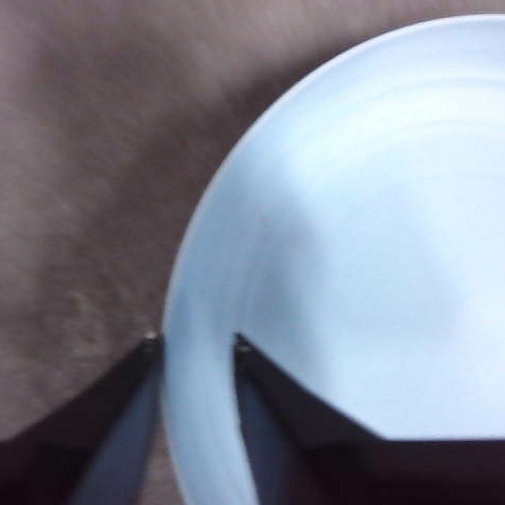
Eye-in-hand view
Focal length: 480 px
Depth-wise, along the approach, the plate at pixel [357, 264] lies in front of the fingers by 5 cm.
In the wrist camera view, aligning the jaws with the plate at pixel [357, 264] takes a move of 6 cm to the right and 1 cm up.
